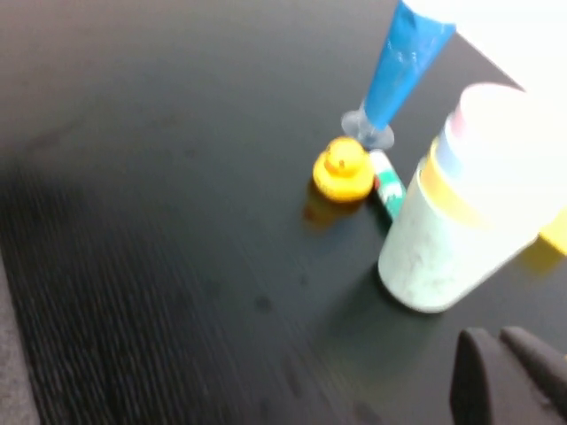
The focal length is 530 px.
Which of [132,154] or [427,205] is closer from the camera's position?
[427,205]

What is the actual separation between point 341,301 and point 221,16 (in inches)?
12.81

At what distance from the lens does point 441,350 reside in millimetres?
310

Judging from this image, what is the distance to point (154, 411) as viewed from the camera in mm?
247

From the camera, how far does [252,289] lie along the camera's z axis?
30.6 cm

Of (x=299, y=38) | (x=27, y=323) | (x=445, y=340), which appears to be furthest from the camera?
(x=299, y=38)

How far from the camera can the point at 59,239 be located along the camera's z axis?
0.297m

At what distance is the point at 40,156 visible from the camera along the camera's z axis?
334 millimetres

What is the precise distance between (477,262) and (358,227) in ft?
0.325

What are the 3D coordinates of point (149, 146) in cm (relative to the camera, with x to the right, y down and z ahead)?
(-8.7, -4.9, 36.5)

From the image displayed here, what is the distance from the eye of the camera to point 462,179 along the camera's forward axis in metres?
0.246

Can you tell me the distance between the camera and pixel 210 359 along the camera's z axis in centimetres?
27.1

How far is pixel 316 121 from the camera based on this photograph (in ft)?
1.427

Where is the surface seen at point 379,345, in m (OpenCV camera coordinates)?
(0.058, 0.072, 0.302)

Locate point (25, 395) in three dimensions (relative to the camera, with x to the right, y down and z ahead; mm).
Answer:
(-110, 78, 237)

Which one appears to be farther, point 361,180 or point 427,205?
point 361,180

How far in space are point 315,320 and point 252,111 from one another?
7.50 inches

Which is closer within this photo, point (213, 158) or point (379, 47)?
point (213, 158)

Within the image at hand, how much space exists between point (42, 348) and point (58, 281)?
0.039 metres

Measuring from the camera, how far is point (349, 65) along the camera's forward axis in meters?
0.511

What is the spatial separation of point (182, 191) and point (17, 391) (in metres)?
0.152

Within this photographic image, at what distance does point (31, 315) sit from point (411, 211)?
0.654ft

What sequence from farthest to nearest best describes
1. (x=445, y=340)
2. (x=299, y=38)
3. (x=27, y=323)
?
(x=299, y=38) → (x=445, y=340) → (x=27, y=323)
